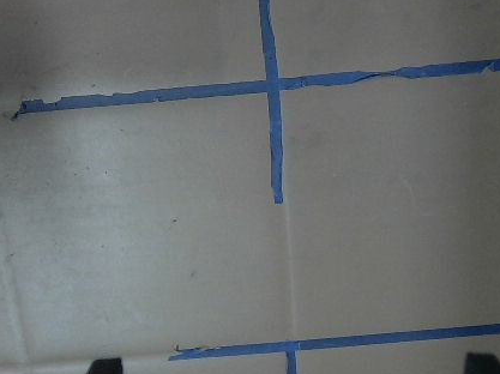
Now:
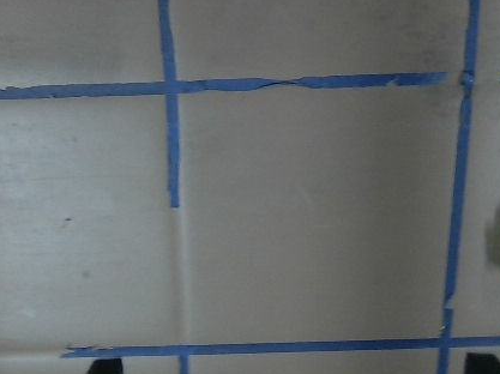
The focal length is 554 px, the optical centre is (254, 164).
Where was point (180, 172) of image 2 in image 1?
[283, 167]
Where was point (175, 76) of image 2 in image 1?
[277, 73]
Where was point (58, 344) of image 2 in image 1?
[166, 347]
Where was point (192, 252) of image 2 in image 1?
[295, 247]
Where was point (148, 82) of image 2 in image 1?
[250, 81]
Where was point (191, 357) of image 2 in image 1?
[298, 353]
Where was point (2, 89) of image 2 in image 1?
[109, 95]
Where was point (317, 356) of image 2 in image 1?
[420, 346]
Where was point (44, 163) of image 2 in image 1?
[151, 167]
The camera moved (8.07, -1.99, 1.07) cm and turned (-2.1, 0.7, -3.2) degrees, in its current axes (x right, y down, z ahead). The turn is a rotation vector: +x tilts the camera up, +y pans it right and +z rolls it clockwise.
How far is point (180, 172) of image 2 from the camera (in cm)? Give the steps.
In image 1: (283, 167)
Lens distortion: small
Corrected for the turn = (283, 167) rotated by (2.1, -0.7, 3.2) degrees = (277, 148)
Parallax in x = 277 - 180 = 97 px
Pixels from centre = 277 - 254 = 23 px
Depth = (focal length * move right - pixels from centre * move ahead) / parallax = (554 * 8.07 - 23 * 1.07) / 97 = (4470.78 - 24.61) / 97 = 4446.17 / 97 = 45.8 cm
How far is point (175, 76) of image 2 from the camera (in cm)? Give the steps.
In image 1: (277, 73)
Lens distortion: small
Corrected for the turn = (277, 73) rotated by (2.1, -0.7, 3.2) degrees = (276, 53)
Parallax in x = 276 - 175 = 101 px
Pixels from centre = 276 - 254 = 22 px
Depth = (focal length * move right - pixels from centre * move ahead) / parallax = (554 * 8.07 - 22 * 1.07) / 101 = (4470.78 - 23.54) / 101 = 4447.24 / 101 = 44.0 cm
